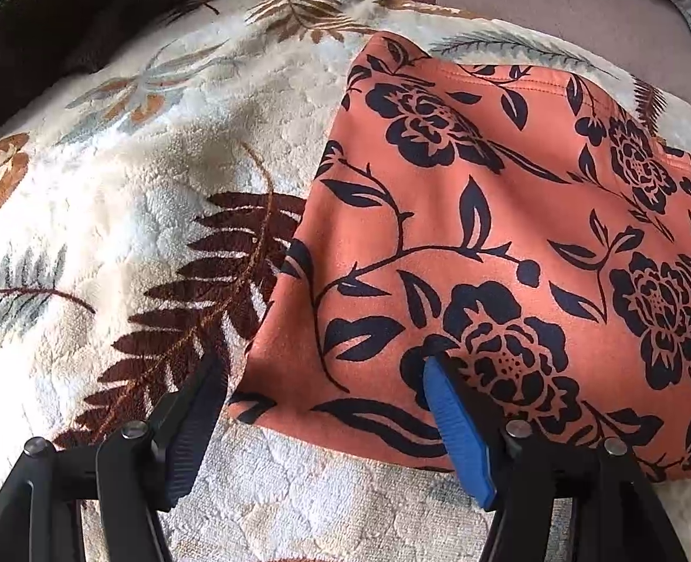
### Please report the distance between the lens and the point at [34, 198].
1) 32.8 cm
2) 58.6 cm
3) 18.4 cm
3

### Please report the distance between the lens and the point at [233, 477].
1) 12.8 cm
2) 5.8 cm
1

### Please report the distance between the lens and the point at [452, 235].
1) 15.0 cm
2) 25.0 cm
1

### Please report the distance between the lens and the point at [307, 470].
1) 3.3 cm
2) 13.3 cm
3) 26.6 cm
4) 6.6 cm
2

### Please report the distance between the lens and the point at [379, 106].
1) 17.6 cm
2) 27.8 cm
1

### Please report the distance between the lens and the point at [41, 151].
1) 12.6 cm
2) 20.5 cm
2

